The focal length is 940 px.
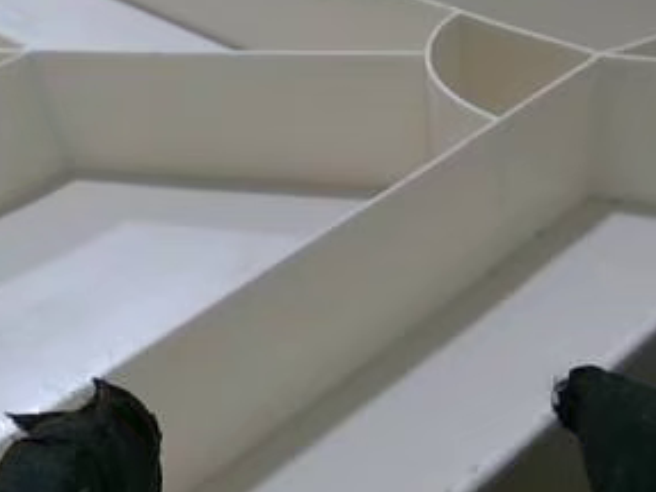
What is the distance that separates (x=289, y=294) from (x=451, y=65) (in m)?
0.079

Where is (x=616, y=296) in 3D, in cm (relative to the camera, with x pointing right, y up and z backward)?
(5.6, -1.0, -18.2)

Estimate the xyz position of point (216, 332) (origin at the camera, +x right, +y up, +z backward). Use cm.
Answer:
(-1.9, -1.5, -15.9)

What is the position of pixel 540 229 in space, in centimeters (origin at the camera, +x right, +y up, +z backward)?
(4.6, 0.3, -20.3)

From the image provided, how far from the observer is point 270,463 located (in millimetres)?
162

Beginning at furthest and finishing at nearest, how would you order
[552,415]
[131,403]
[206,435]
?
[206,435], [552,415], [131,403]

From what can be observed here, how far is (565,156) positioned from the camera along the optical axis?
199 millimetres

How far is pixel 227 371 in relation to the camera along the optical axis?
160 millimetres

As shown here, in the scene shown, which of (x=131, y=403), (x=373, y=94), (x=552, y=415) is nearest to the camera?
(x=131, y=403)

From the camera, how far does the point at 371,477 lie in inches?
6.18

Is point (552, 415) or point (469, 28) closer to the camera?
point (552, 415)

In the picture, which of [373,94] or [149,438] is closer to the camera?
[149,438]

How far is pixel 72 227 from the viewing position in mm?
236

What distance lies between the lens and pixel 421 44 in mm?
231

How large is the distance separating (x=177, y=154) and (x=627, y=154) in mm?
110

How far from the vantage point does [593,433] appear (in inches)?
3.81

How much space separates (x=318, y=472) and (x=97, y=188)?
0.391 ft

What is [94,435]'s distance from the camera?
8.5 centimetres

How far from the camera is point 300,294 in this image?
0.166 m

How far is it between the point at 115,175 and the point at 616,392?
0.590 ft

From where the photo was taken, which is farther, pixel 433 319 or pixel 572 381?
pixel 433 319

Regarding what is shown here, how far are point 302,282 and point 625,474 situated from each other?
87 millimetres

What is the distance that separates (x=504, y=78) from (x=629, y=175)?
0.036 m
